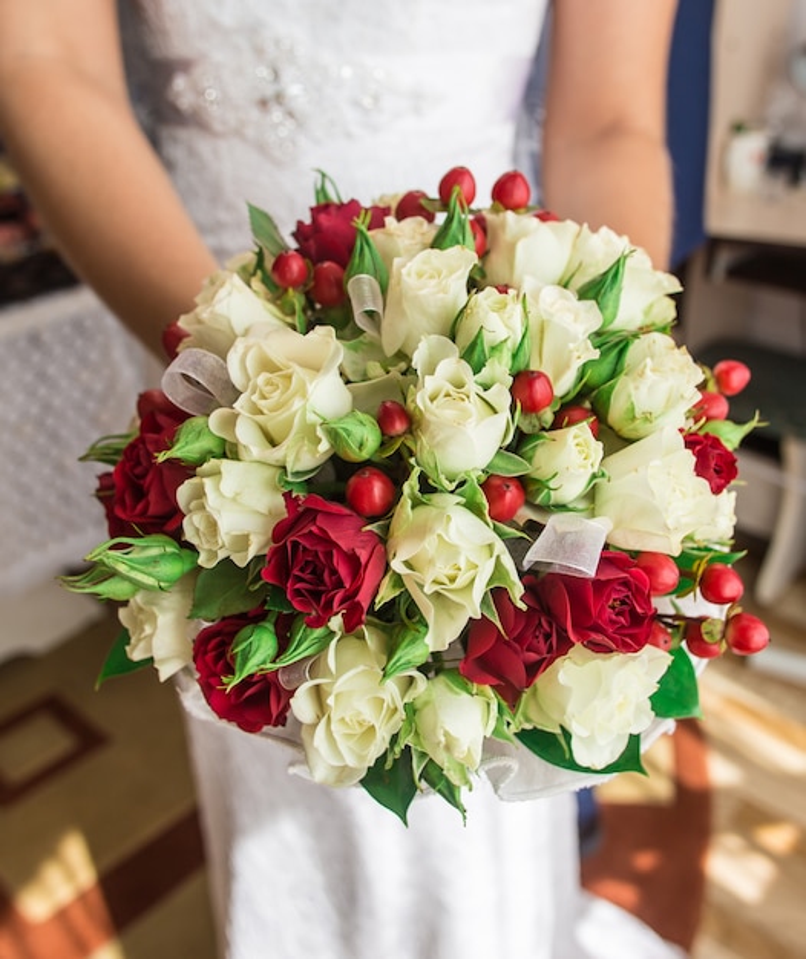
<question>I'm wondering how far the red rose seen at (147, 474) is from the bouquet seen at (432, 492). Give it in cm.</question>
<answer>10.7cm</answer>
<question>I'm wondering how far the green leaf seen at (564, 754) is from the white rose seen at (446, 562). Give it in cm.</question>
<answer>10.7cm</answer>
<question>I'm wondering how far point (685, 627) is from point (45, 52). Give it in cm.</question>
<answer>46.6cm</answer>
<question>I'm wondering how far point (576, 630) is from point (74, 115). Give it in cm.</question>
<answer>41.6cm</answer>
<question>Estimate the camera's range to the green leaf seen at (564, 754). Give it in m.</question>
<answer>0.532m</answer>
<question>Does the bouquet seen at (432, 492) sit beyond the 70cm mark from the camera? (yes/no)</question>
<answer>no</answer>
